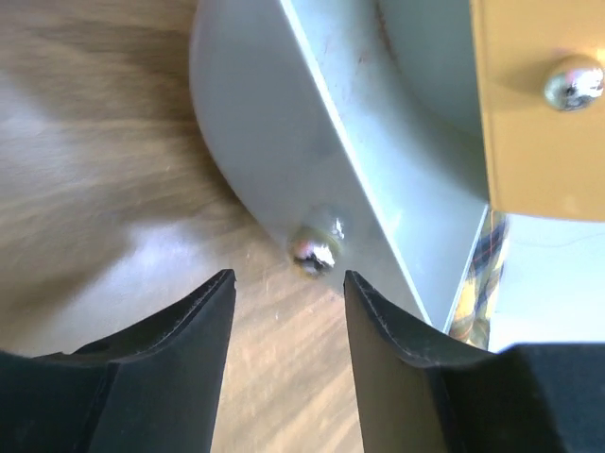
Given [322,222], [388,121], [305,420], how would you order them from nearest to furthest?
[322,222] < [388,121] < [305,420]

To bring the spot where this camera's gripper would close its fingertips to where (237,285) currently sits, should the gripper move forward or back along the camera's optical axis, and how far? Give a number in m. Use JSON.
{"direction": "forward", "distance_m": 0.054}

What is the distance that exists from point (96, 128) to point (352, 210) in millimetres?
97

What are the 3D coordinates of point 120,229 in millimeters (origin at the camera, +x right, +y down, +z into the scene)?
(-73, 0, 146)

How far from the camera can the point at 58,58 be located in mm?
119

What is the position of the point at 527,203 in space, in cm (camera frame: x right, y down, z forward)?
(14.4, -1.8, 23.8)

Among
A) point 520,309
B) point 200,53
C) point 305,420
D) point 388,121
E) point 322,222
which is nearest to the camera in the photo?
point 200,53

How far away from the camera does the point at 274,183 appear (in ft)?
0.474

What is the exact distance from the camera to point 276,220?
0.165m

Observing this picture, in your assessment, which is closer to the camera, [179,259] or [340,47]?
[179,259]

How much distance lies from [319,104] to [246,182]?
6.2cm

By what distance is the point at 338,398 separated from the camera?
1.088 feet

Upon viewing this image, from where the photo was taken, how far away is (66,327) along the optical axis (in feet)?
0.448

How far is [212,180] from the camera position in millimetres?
177

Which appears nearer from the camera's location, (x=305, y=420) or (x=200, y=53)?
(x=200, y=53)

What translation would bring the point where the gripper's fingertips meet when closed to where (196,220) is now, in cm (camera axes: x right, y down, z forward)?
(-4.5, -2.4, 2.5)

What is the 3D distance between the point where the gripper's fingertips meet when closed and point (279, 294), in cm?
8.9

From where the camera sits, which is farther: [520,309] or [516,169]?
[520,309]

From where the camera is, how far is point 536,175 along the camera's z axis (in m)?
0.217

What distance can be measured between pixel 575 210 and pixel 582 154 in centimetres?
4.9

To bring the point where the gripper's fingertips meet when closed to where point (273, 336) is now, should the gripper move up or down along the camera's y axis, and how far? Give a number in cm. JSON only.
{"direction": "down", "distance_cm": 4.9}

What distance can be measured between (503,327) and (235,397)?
790 mm

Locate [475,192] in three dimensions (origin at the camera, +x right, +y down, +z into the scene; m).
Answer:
(0.118, -0.027, 0.256)

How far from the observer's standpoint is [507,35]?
6.30 inches

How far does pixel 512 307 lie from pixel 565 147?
717 mm

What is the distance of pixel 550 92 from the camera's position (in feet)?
0.541

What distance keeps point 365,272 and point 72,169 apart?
119 mm
